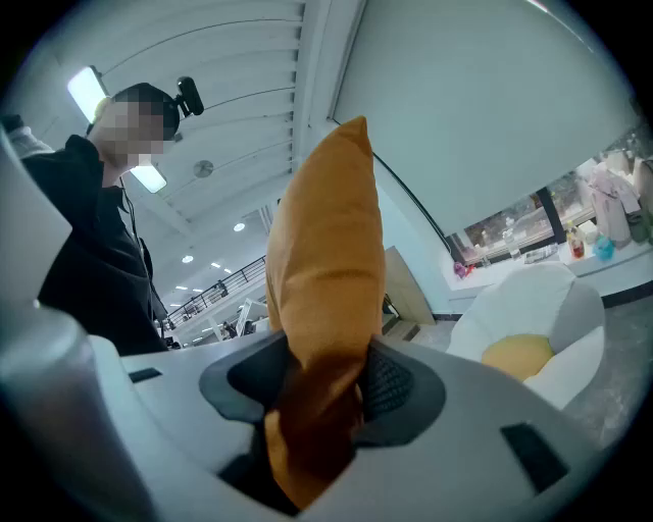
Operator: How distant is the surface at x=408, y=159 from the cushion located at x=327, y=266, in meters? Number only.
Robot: 1.56
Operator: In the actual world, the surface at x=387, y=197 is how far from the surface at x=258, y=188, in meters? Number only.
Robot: 2.07
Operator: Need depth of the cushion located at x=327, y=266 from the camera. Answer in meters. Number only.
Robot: 0.09
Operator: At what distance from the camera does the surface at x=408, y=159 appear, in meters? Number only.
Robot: 1.14
